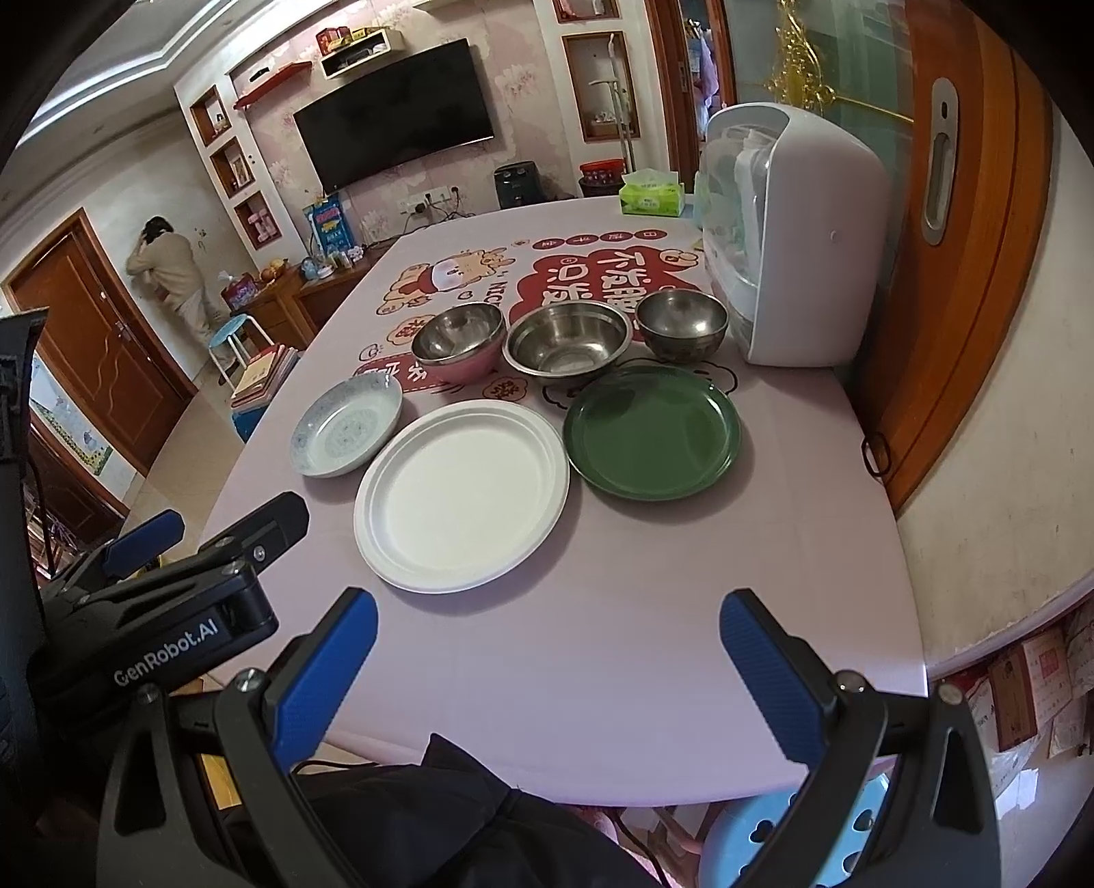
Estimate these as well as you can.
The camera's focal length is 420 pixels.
The Euclidean distance from the top steel bowl at (564, 340) to the white plate at (465, 494) measures 9.3 in.
The estimated width of the green plate at (647, 433) is 6.9 in.
The depth at the green plate at (647, 433) is 15.9 in.
Of the two, the white appliance and the top steel bowl at (564, 340), the farther is the top steel bowl.
The white plate at (465, 494) lies at roughly 16.2 in from the camera.
